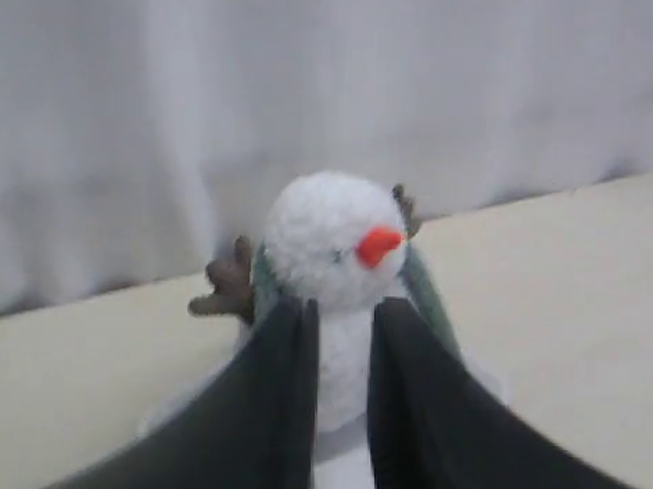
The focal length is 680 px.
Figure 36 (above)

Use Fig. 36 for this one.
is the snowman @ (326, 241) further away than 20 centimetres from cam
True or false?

true

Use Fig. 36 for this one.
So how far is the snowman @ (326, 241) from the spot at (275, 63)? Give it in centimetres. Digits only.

22.3

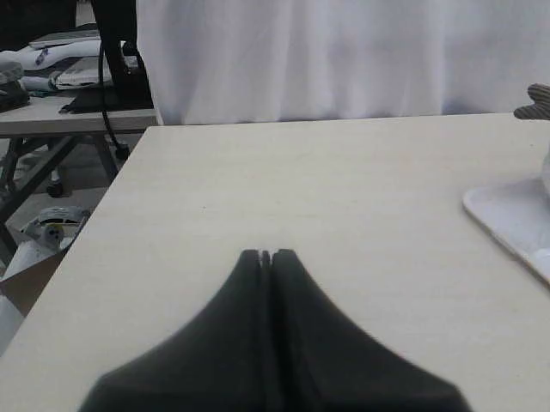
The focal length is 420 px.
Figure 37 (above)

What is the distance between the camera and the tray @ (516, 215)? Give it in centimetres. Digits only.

45.3

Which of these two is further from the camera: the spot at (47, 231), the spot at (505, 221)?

spot at (47, 231)

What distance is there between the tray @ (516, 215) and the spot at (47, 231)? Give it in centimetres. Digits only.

127.5

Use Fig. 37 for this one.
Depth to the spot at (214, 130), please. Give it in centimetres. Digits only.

70.0

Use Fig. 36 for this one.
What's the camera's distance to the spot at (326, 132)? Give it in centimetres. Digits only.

70.6

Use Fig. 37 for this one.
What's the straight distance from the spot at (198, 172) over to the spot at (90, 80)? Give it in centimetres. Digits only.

41.5

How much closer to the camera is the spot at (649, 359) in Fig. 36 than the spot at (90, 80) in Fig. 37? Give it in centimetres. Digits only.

18.4

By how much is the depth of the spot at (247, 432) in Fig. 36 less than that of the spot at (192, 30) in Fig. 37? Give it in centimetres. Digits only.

56.2

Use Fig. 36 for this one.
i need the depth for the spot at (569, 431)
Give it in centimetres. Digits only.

58.0

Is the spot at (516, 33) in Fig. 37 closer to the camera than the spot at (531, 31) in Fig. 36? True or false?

true

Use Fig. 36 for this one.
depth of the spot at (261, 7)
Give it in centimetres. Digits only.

59.9

